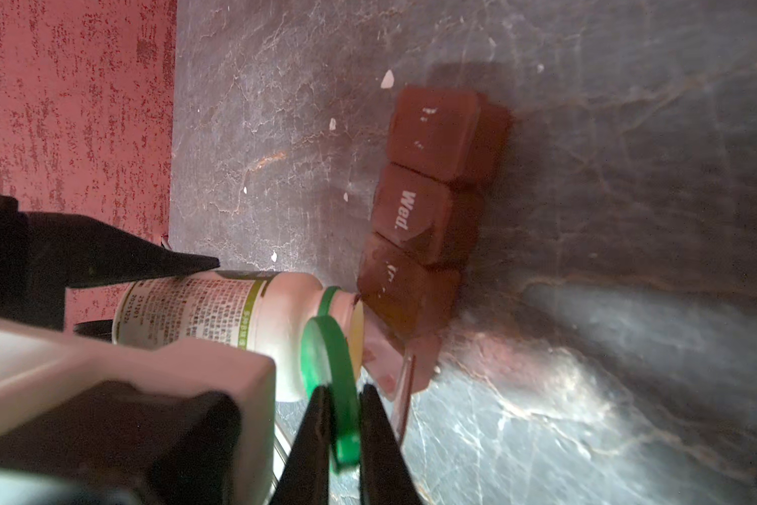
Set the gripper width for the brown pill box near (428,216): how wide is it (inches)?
roughly 1.1 inches
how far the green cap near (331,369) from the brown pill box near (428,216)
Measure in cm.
roughly 6.0 centimeters
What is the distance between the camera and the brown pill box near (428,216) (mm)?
roughly 122 millimeters
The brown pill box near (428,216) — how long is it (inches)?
roughly 1.6 inches
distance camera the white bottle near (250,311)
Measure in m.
roughly 0.134 meters
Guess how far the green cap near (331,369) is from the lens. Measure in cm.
roughly 8.9 centimeters
